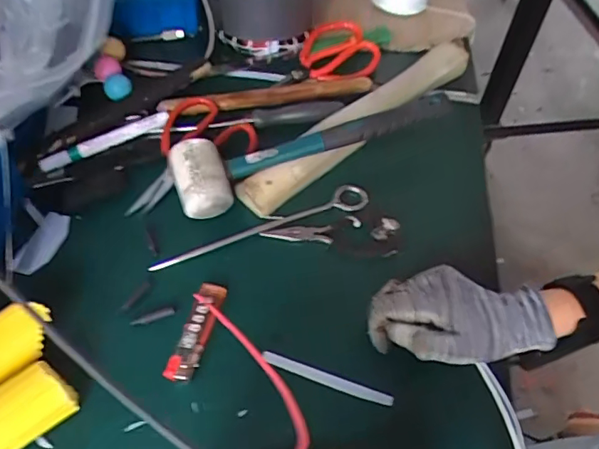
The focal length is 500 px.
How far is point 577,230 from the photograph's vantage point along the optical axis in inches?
62.33

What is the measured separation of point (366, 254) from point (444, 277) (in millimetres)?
85

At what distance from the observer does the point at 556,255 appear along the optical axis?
158.8cm

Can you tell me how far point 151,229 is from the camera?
482 millimetres

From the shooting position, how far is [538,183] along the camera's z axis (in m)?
1.537

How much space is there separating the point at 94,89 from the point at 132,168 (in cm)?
11.7

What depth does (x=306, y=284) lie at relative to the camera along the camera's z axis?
461 millimetres

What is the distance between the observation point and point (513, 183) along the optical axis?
150.5cm

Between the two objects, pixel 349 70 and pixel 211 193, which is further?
pixel 349 70

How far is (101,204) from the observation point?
506 mm

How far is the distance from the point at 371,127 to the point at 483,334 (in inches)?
9.33

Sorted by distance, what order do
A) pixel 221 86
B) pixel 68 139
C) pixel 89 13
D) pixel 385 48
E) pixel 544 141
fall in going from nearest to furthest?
pixel 89 13, pixel 68 139, pixel 221 86, pixel 385 48, pixel 544 141

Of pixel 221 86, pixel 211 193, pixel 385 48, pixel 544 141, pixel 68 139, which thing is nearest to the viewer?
pixel 211 193

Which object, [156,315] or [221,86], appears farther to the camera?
[221,86]

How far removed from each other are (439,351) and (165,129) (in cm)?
35.4

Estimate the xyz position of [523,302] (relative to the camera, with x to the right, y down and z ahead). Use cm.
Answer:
(18.5, 6.4, 41.1)

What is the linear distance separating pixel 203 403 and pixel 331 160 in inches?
10.54

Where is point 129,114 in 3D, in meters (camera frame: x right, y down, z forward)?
(-0.199, -0.130, 0.585)

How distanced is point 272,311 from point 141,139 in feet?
0.771

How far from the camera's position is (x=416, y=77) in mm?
606

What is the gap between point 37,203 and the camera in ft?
1.608

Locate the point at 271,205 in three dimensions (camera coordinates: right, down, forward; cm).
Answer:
(-2.9, -1.9, 50.3)

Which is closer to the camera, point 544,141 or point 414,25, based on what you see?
point 414,25
